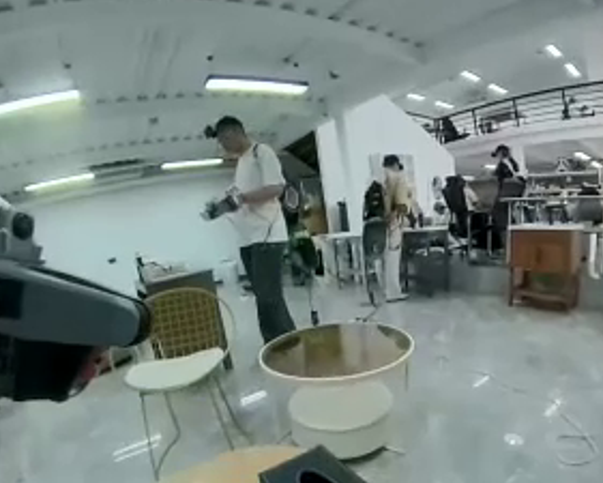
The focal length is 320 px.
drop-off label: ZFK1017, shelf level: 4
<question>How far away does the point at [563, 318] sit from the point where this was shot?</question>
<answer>7.6 ft.</answer>
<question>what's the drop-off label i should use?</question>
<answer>it's ZFK1017</answer>
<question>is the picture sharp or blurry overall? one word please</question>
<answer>blurry</answer>
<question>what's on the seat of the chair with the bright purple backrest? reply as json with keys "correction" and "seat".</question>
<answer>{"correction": "the chair's backrest is yellowish, not purple", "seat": "a pale cushion or pad"}</answer>
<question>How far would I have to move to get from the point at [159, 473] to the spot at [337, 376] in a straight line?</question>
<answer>3.1 ft.</answer>
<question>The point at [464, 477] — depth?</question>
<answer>2.9 ft.</answer>
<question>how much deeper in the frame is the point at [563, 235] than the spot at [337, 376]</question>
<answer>4.9 ft.</answer>
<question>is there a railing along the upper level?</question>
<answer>yes, a dark railing runs along the upper level.</answer>
